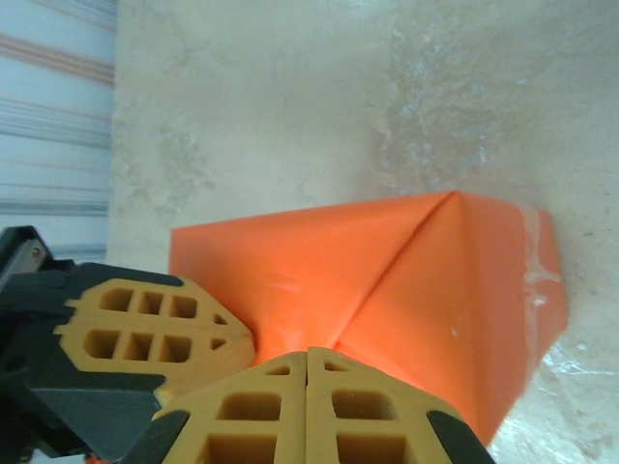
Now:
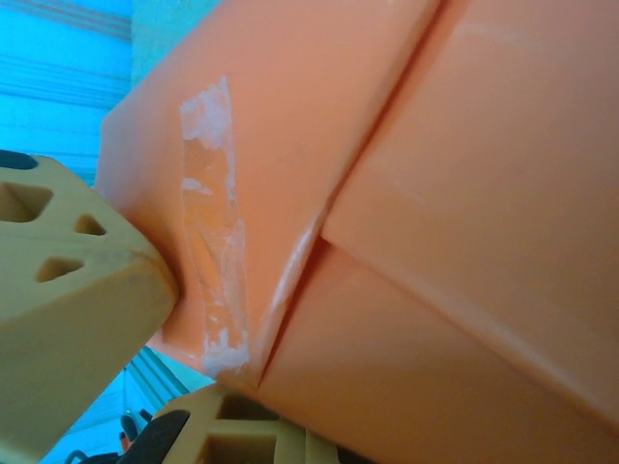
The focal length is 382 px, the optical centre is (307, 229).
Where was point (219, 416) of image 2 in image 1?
on the gripper
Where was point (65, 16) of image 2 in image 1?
[51, 62]
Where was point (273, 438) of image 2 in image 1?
on the gripper
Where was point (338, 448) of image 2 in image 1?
on the gripper
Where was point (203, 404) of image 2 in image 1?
on the gripper
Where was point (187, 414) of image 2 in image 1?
on the gripper
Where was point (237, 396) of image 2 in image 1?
on the gripper
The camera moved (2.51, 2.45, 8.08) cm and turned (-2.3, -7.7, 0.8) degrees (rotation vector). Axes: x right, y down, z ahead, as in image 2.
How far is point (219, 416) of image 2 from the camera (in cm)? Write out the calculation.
Match in image 1: it moves with the camera, so can't triangulate
Depth ≈ 6.3 cm
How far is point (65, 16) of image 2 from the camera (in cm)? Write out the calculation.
Match in image 1: (51, 62)
Lens distortion: small
Corrected for the turn = (51, 62) rotated by (2.3, 7.7, -0.8) degrees = (114, 60)
Disparity in x = 114 − 65 = 49 px
Pixels from centre = 114 − 307 = -193 px
Depth = (focal length × move right − pixels from centre × move ahead) / disparity = (382 × 2.51 − (-193) × 8.08) / 49 = (958.82 − (-1559.44)) / 49 = 2518.26 / 49 = 51.4 cm
